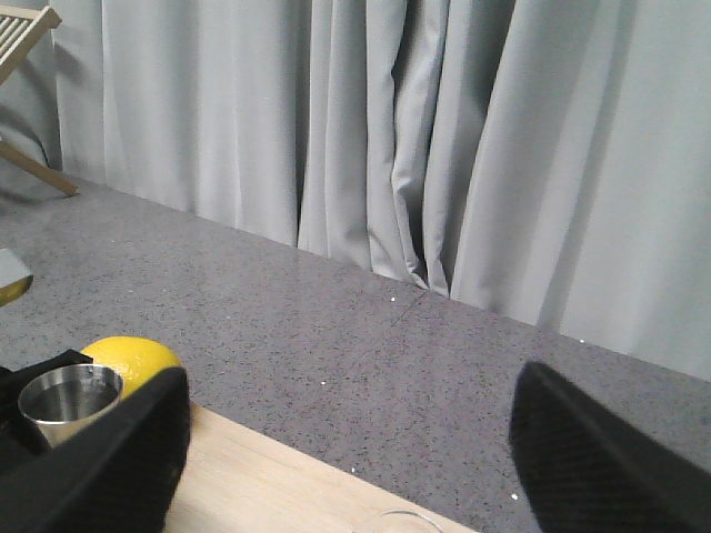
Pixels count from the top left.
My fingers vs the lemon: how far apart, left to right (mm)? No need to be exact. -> left: 153
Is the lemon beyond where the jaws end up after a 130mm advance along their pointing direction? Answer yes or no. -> yes
